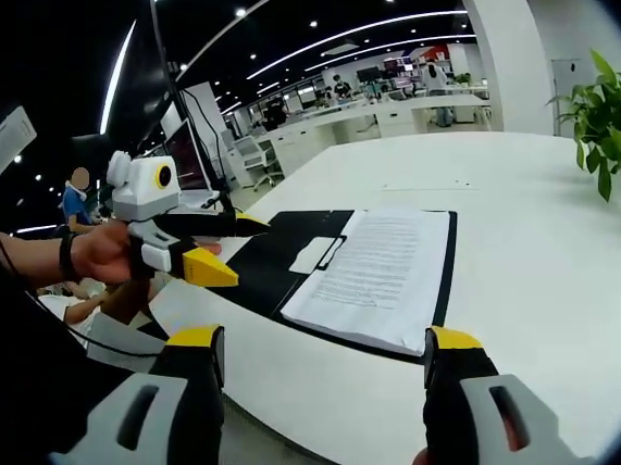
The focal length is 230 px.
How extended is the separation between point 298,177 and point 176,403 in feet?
3.037

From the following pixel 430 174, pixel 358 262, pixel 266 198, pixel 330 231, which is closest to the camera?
pixel 358 262

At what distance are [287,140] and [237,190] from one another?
1597mm

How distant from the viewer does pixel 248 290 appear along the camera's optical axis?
0.432 metres

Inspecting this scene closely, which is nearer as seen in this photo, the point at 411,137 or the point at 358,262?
the point at 358,262

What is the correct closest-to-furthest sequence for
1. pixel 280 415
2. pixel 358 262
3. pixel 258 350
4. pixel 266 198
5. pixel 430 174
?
pixel 280 415
pixel 258 350
pixel 358 262
pixel 430 174
pixel 266 198

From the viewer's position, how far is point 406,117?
78.54 inches

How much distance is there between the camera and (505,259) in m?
0.265

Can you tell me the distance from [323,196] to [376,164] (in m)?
0.254

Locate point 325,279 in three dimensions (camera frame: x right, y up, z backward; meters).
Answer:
(0.025, -0.077, -0.370)

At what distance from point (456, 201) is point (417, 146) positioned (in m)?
0.496

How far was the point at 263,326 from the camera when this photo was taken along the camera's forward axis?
34.2 centimetres

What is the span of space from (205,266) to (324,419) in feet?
0.675

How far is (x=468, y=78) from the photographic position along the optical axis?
11.055 ft

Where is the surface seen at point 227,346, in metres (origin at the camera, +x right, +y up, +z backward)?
(-0.136, -0.185, -0.327)

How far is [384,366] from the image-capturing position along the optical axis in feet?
0.741

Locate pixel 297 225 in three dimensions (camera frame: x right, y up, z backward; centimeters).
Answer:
(-3.3, 1.8, -58.6)

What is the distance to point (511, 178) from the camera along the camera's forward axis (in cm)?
41.8

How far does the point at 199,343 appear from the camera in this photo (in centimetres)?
11.4

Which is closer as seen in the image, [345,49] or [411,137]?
[411,137]

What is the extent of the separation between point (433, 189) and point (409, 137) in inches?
23.30

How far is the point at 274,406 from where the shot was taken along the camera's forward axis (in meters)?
0.221
